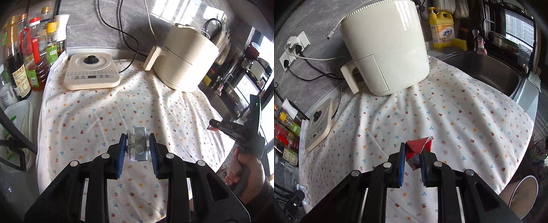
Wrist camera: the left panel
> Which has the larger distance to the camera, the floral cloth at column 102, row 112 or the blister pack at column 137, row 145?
The floral cloth.
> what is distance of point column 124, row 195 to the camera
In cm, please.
~14.1 cm.
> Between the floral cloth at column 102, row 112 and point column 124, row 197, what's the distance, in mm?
~195 mm.
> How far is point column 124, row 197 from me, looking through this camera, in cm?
~13.8 cm.
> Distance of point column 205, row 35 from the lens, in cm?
~45.4 cm.
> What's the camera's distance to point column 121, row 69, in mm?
~384 mm.
